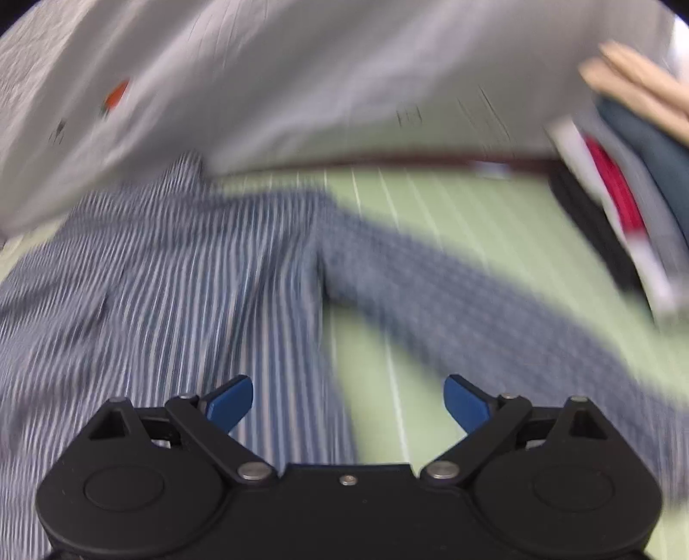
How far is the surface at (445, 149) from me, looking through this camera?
0.408 m
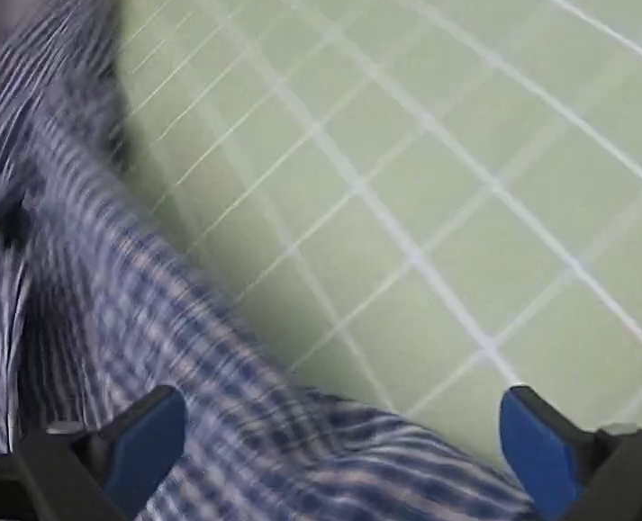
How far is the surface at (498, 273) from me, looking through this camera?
0.223 m
